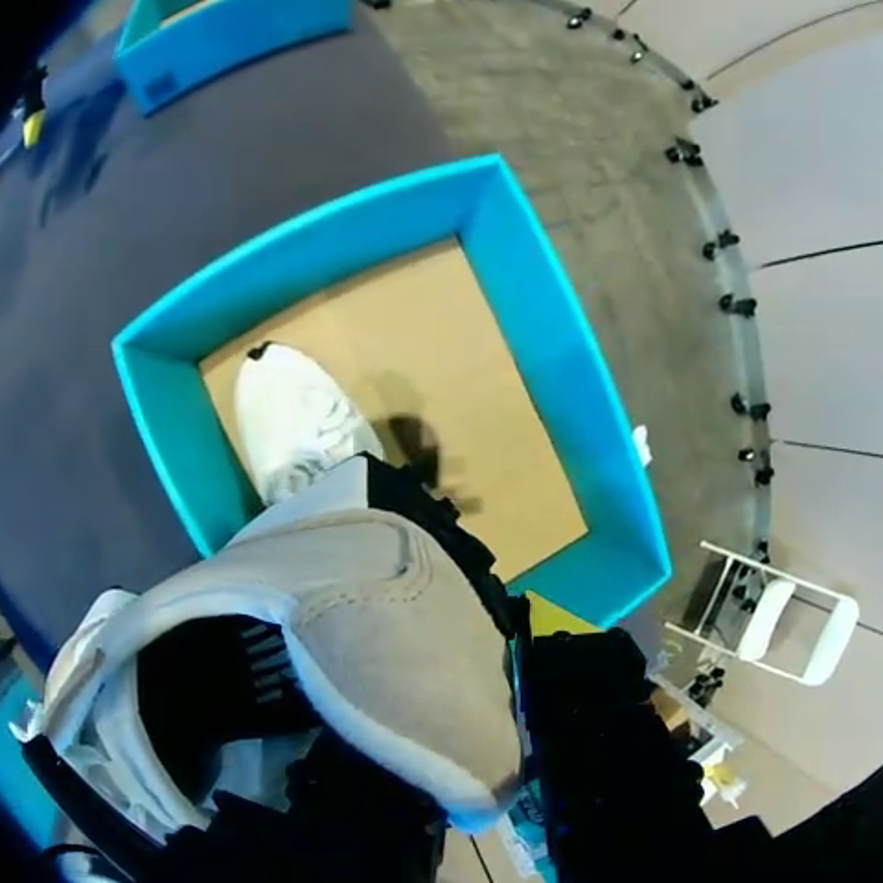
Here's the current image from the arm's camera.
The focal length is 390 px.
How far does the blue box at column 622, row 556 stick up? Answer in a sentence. Its top is 13.3 centimetres up.
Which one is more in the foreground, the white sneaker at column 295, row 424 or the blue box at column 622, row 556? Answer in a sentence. The white sneaker is in front.
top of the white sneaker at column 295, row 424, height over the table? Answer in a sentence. Its top is 9.2 centimetres up.
